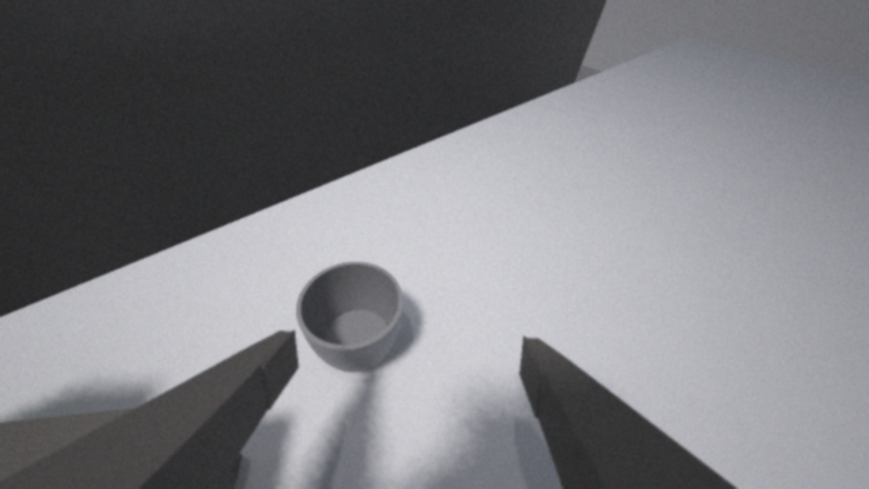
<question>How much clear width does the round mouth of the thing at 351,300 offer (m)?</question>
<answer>0.052 m.</answer>
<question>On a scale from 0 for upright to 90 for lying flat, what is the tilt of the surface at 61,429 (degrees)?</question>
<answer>90°.</answer>
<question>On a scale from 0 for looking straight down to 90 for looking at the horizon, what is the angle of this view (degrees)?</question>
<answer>45°.</answer>
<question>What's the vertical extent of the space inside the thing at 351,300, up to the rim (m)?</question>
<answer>0.042 m.</answer>
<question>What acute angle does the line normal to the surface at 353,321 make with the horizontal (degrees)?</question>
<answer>90°.</answer>
